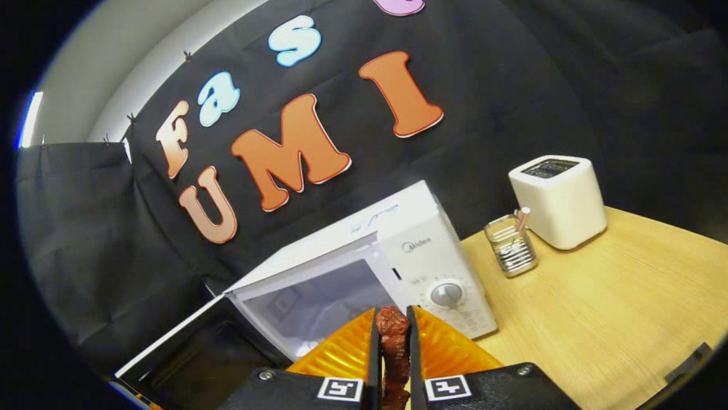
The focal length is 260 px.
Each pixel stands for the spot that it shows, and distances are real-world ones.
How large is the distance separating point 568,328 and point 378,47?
87.7cm

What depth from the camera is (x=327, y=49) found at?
0.660 metres

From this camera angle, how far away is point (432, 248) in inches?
10.86

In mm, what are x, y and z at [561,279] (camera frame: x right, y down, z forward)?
(324, 148, 315)

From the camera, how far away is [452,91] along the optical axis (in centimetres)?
62.8

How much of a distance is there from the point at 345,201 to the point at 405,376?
2.221 feet

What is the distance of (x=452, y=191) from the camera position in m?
0.692

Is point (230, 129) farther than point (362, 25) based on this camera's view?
Yes

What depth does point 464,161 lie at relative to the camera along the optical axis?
667 millimetres

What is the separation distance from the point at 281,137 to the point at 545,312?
821mm

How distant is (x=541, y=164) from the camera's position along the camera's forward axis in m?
0.467

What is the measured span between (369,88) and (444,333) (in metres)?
0.728

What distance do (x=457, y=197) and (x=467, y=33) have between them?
59.3 cm

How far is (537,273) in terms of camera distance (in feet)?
1.210

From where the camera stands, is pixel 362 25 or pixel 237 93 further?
pixel 237 93

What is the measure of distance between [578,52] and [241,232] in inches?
51.41

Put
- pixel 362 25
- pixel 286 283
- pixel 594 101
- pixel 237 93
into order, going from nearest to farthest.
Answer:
pixel 286 283 < pixel 594 101 < pixel 362 25 < pixel 237 93

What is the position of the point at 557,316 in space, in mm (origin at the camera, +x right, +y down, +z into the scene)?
(268, 188, 251)

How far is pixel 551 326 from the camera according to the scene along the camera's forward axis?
243mm

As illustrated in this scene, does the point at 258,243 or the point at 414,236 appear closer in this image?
the point at 414,236

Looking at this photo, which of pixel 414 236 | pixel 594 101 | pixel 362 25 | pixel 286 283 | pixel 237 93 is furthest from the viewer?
pixel 237 93

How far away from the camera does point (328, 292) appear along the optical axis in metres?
0.649

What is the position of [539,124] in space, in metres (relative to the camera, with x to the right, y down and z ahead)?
(0.515, -0.270, 0.587)
